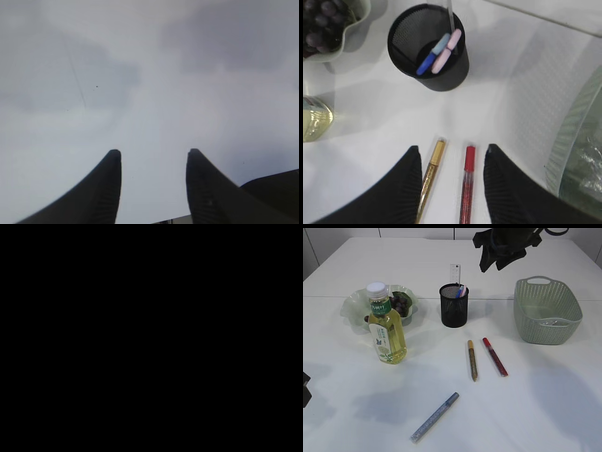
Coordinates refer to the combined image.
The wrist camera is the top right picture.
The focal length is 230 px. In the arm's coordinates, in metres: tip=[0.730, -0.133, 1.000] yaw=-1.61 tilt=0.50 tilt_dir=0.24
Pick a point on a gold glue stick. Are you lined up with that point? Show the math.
Gold glue stick: pixel (430, 179)
Going straight down, the gripper lands at: (469, 128)
Offset right in the picture ≈ -0.052 m
Offset up in the picture ≈ -0.069 m
Picture right, in the arm's axes = (cos(yaw), sin(yaw)) = (cos(-1.61), sin(-1.61)) = (-0.039, -0.999)
Picture up, in the arm's axes = (-sin(yaw), cos(yaw)) = (0.999, -0.039)
Move = offset right × picture right + offset up × picture up = -0.052 × (-0.039, -0.999) + (-0.069) × (0.999, -0.039) = (-0.067, 0.055) m
Target = tip + move = (0.730, -0.133) + (-0.067, 0.055) = (0.663, -0.078) m
Distance to move = √((-0.067)² + 0.055²) = 0.087 m
Lined up (within 0.02 m)? 0.087 ≥ 0.02, so no
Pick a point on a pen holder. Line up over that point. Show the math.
Pen holder: pixel (427, 46)
Going straight down, the gripper lands at: (469, 128)
Offset right in the picture ≈ -0.058 m
Offset up in the picture ≈ 0.117 m
Picture right, in the arm's axes = (cos(yaw), sin(yaw)) = (cos(-1.61), sin(-1.61)) = (-0.039, -0.999)
Picture up, in the arm's axes = (-sin(yaw), cos(yaw)) = (0.999, -0.039)
Move = offset right × picture right + offset up × picture up = -0.058 × (-0.039, -0.999) + 0.117 × (0.999, -0.039) = (0.119, 0.053) m
Target = tip + move = (0.730, -0.133) + (0.119, 0.053) = (0.849, -0.080) m
Distance to move = √(0.119² + 0.053²) = 0.130 m
Already lined up (within 0.02 m)? 0.130 ≥ 0.02, so no
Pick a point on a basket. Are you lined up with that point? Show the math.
Basket: pixel (579, 158)
Going straight down, the gripper lands at: (469, 128)
Offset right in the picture ≈ 0.135 m
Offset up in the picture ≈ -0.035 m
Picture right, in the arm's axes = (cos(yaw), sin(yaw)) = (cos(-1.61), sin(-1.61)) = (-0.039, -0.999)
Picture up, in the arm's axes = (-sin(yaw), cos(yaw)) = (0.999, -0.039)
Move = offset right × picture right + offset up × picture up = 0.135 × (-0.039, -0.999) + (-0.035) × (0.999, -0.039) = (-0.040, -0.134) m
Target = tip + move = (0.730, -0.133) + (-0.040, -0.134) = (0.690, -0.267) m
Distance to move = √((-0.040)² + (-0.134)²) = 0.140 m
Lined up (within 0.02 m)? 0.140 ≥ 0.02, so no
